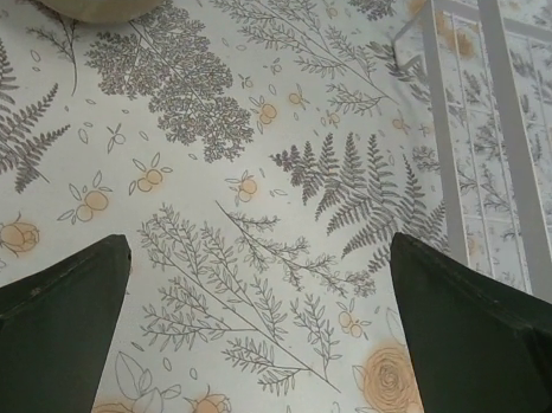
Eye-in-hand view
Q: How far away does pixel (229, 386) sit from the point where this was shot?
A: It's 263 millimetres away.
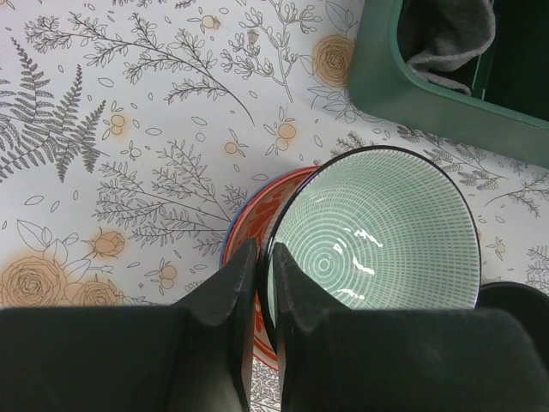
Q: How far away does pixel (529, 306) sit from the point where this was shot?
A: It's 219 millimetres away.
